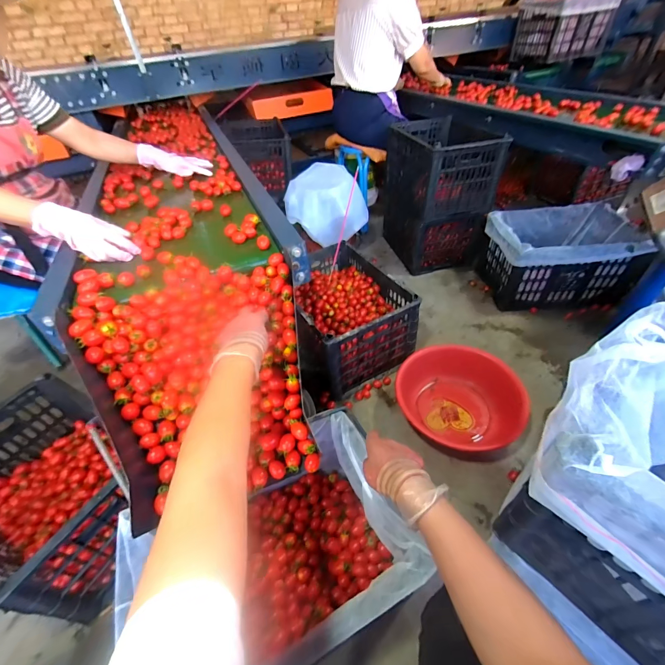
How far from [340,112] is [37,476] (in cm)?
187.0

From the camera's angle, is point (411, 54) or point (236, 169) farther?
point (411, 54)

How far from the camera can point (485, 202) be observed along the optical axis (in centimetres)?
135.7

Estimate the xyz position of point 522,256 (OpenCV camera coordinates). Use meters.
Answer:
(0.689, -0.275, 1.154)

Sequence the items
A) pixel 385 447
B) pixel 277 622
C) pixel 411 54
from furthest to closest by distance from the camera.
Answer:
1. pixel 411 54
2. pixel 277 622
3. pixel 385 447

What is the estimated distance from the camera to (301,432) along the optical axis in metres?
0.530

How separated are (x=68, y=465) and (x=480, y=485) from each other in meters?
1.121

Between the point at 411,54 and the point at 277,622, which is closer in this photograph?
the point at 277,622

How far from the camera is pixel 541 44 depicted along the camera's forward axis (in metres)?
1.935

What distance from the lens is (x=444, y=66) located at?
2.133 metres

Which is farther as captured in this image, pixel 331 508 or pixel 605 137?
pixel 605 137

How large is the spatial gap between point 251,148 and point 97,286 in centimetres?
128.0

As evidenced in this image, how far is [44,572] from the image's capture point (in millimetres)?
666

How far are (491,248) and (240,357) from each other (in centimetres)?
130.9

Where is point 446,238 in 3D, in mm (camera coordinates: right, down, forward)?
(528, -433, 1470)

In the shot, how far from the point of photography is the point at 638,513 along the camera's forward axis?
29.5 cm

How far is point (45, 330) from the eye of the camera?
21.67 inches

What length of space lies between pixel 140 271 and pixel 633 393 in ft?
2.658

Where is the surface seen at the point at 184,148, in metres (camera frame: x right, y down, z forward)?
(-0.594, -0.739, 1.273)

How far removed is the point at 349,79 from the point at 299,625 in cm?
188.7

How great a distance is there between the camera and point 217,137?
1300 millimetres

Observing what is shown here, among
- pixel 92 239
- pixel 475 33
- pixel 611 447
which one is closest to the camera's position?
pixel 611 447

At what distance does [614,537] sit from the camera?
324mm
